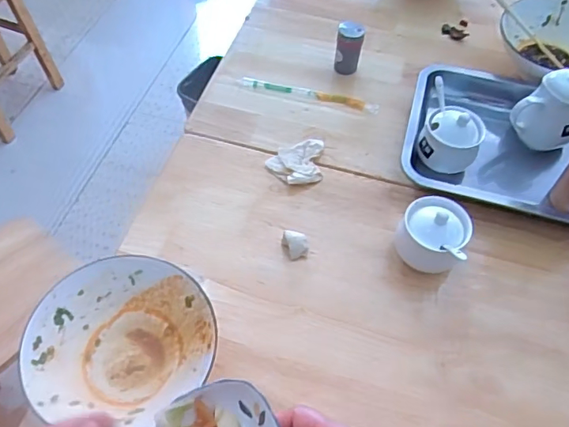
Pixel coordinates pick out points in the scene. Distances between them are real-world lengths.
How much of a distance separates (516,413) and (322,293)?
25.9cm

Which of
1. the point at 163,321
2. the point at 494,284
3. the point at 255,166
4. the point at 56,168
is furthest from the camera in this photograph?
the point at 56,168

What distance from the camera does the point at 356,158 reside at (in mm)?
804

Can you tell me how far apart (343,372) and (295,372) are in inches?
2.16

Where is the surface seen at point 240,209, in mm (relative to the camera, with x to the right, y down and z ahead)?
(-64, -6, 736)

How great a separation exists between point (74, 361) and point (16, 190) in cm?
132.2

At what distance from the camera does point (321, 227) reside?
28.73 inches

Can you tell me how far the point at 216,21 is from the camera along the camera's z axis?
7.403 feet

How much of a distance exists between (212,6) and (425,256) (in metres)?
1.988

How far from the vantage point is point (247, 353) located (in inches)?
23.92

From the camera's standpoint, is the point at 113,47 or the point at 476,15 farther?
the point at 113,47

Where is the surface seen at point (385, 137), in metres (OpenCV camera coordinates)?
(0.160, -0.120, 0.825)

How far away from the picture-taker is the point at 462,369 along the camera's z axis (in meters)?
0.620

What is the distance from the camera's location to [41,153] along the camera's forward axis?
5.810ft

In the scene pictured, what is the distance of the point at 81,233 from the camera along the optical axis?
158.8cm

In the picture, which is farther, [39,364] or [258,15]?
[258,15]

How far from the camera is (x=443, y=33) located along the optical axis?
3.279 feet

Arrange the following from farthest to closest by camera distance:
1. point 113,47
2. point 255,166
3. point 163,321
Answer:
1. point 113,47
2. point 255,166
3. point 163,321

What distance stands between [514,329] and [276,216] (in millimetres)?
339

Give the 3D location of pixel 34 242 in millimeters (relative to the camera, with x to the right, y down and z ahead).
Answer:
(-519, 60, 1041)

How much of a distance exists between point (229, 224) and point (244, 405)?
349 millimetres

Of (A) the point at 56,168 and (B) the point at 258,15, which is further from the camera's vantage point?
(A) the point at 56,168

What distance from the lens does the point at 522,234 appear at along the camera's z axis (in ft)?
2.542
